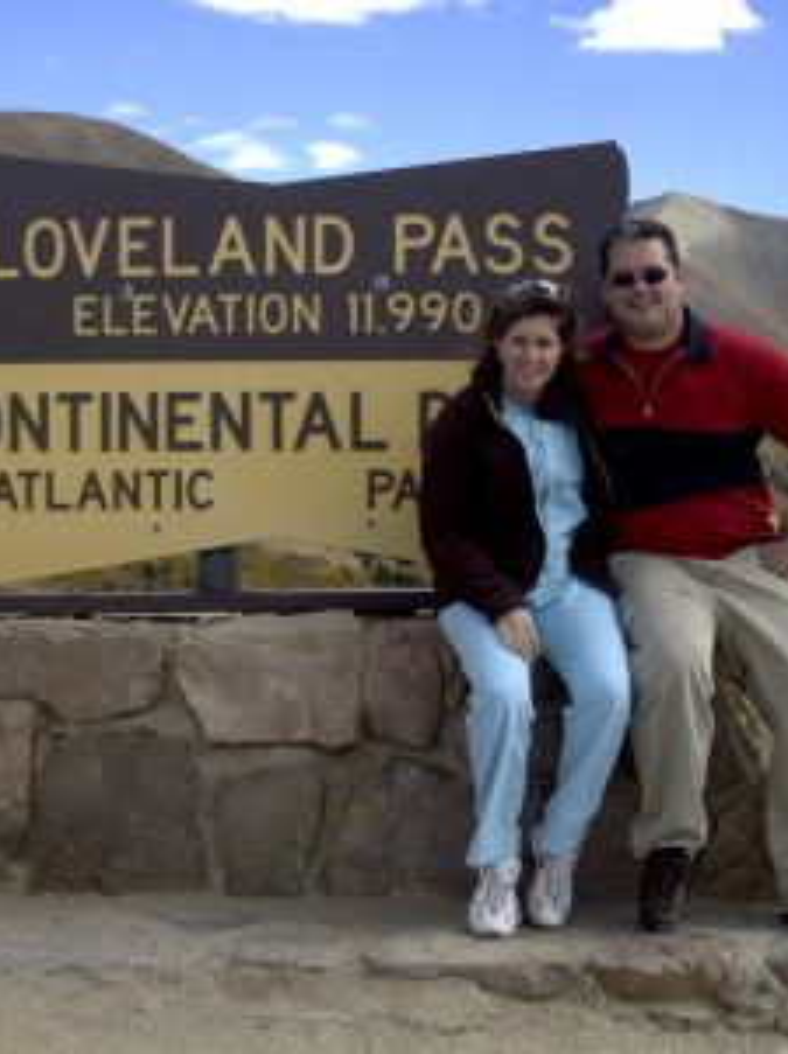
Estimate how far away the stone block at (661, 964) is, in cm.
292.8
